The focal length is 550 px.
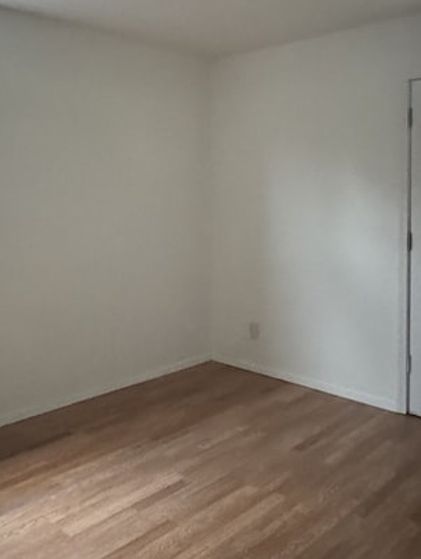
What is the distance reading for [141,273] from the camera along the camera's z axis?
157 inches

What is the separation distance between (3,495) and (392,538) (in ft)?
5.52

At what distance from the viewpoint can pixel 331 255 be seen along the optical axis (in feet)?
12.3

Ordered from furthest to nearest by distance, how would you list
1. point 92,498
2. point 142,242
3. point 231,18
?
point 142,242 → point 231,18 → point 92,498

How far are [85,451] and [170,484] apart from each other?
576 mm

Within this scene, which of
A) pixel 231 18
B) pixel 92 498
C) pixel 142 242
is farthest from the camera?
pixel 142 242

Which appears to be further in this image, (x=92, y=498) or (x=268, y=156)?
(x=268, y=156)

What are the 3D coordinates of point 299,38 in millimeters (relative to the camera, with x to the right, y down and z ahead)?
(613, -1679, 3605)

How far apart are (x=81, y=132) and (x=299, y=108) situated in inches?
59.8

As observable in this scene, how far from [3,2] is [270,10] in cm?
153

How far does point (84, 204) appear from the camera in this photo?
3.55m

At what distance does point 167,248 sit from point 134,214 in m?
0.43

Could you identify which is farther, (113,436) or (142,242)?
(142,242)

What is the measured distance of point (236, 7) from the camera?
2979 millimetres

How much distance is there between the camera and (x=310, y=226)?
3.82 m

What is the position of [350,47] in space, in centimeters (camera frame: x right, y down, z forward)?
(91, -152, 342)

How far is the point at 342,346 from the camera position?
380 centimetres

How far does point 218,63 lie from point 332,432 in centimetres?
279

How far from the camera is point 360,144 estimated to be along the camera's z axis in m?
3.48

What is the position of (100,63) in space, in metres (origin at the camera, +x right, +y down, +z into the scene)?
(-0.74, -1.47, 3.49)

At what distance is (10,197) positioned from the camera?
318 centimetres

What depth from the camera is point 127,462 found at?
2.93m

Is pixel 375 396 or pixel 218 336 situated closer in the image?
pixel 375 396
